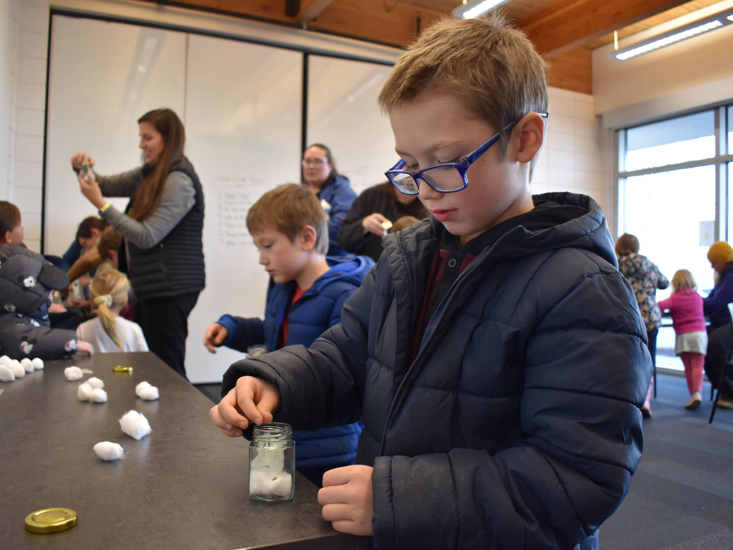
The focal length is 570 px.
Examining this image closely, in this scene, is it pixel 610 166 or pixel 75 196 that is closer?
pixel 75 196

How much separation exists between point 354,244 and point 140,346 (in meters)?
1.16

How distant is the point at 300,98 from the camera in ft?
16.9

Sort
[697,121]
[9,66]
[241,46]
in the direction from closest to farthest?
1. [9,66]
2. [241,46]
3. [697,121]

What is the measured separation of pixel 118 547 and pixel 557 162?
6823 mm

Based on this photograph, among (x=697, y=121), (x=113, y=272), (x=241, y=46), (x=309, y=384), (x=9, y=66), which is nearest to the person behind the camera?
(x=309, y=384)

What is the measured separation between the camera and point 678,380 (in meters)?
5.91

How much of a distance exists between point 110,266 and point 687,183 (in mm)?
5863

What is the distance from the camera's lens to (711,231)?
238 inches

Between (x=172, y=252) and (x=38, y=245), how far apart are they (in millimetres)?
2103

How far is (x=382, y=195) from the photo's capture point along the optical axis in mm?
3000

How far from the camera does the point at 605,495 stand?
0.62m

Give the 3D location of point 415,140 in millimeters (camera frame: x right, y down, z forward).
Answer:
(69, -192, 818)

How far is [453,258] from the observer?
2.95 feet

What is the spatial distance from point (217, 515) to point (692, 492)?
9.00 feet

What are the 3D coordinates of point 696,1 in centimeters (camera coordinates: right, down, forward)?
(324, -269, 566)

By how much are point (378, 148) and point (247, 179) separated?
4.49ft

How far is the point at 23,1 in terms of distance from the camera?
161 inches

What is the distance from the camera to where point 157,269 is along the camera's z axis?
8.55 feet

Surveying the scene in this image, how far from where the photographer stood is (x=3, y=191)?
11.9ft

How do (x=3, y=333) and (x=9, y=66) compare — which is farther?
(x=9, y=66)

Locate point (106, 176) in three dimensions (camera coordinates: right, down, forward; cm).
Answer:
(-142, -54, 309)

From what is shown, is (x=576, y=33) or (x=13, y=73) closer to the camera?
(x=13, y=73)
